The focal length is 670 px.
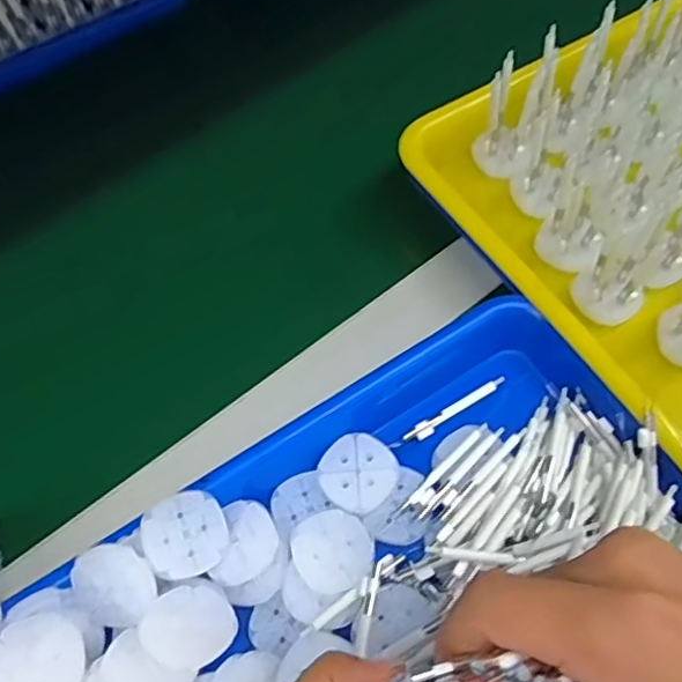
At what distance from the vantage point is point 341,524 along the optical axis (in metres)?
0.308

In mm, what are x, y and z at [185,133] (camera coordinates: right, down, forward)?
(-166, -223, 742)

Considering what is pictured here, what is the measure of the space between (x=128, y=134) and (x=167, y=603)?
579 mm

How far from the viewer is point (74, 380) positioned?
2.415 feet

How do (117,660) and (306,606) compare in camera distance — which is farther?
(306,606)

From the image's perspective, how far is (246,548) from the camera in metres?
0.303

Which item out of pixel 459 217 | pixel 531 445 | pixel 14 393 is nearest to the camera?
pixel 531 445

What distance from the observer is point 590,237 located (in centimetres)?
36.6

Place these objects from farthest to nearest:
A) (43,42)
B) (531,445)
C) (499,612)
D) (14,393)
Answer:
1. (14,393)
2. (43,42)
3. (531,445)
4. (499,612)

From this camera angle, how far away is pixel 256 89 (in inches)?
28.60

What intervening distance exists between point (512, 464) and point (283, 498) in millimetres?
110

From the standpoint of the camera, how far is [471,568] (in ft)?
0.927

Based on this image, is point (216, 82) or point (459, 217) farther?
point (216, 82)

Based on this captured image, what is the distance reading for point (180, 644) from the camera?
0.884 ft

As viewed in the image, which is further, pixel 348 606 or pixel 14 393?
pixel 14 393

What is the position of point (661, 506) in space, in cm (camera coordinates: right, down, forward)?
(14.1, 7.3, 28.7)

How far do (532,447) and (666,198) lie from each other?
0.189m

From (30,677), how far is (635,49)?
462 mm

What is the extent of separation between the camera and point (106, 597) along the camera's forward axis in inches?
11.19

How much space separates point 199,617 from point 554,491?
165mm

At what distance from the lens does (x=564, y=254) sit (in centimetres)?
37.6

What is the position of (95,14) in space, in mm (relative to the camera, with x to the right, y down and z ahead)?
(-181, -242, 518)

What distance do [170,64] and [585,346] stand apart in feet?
1.863
